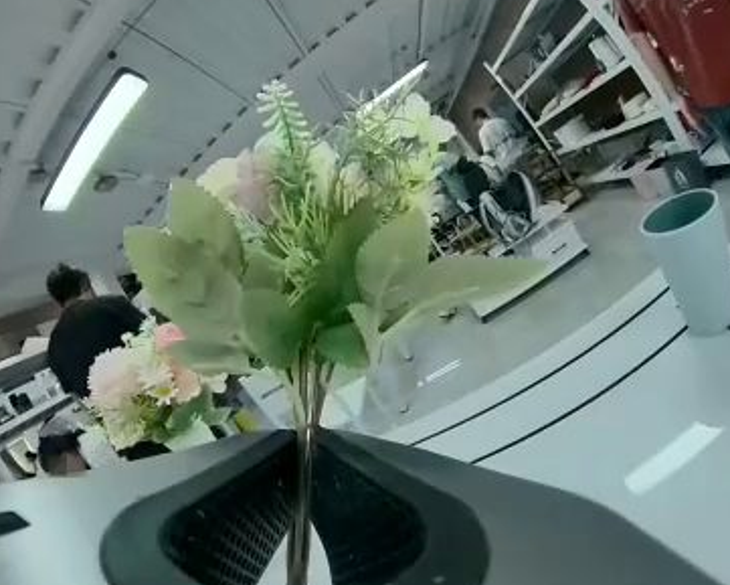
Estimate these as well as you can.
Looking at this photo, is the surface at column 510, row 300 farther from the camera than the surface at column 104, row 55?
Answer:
yes
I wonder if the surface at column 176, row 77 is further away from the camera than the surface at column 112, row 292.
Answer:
no
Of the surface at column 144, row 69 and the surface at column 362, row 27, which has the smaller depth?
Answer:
the surface at column 144, row 69
